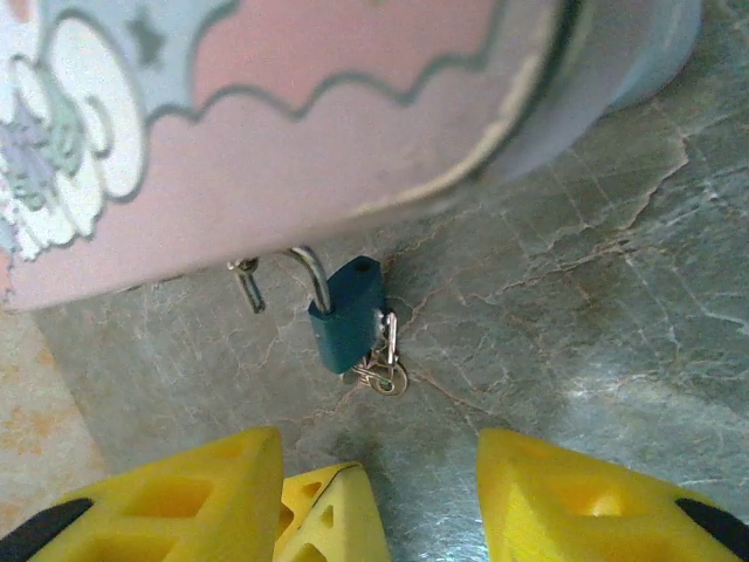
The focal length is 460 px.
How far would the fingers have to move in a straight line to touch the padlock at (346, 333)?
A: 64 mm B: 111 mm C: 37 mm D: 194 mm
C: 37 mm
